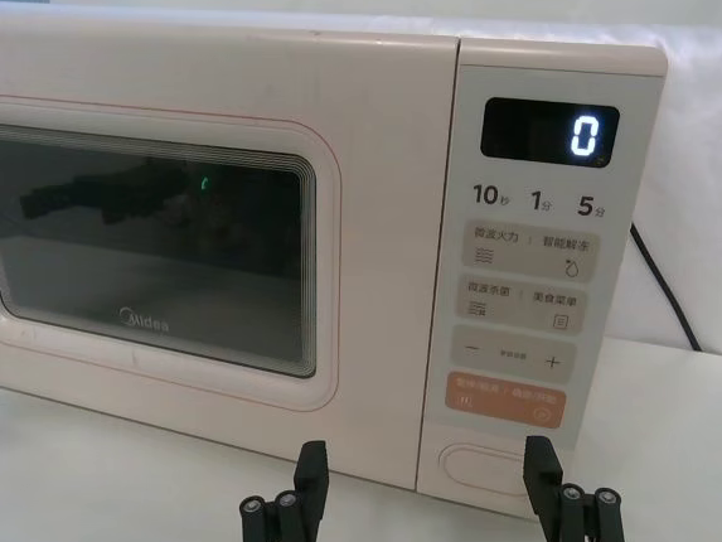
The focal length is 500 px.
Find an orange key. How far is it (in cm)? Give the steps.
Pixel: (504, 397)
Opposite edges: (447, 388), (564, 411)
Size in pixels = √((564 − 447)² + (411 − 388)²) = 119 px
Real size ≈ 6.0 cm
Depth = focal length × real size / size in pixels = 500 × 6.0 / 119 = 25.2 cm
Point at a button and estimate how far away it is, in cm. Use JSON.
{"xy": [485, 465], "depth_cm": 26.9}
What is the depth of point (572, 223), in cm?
21.3
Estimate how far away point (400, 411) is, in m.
0.271
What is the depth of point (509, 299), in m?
0.233
